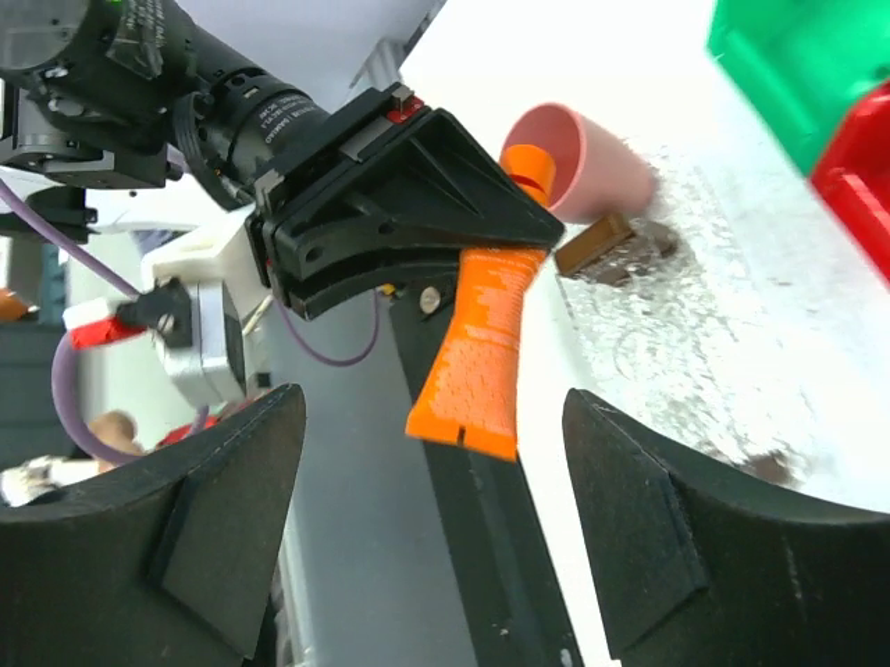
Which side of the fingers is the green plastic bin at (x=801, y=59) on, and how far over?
Right 23.3 centimeters
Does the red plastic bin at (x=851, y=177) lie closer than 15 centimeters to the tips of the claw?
No
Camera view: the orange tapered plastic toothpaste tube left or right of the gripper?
Right
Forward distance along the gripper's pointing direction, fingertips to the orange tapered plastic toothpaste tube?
3.6 centimeters
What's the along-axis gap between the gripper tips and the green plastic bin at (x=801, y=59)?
27.5 centimeters
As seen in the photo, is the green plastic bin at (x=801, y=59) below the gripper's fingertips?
No
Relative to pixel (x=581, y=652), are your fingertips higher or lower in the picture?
Higher
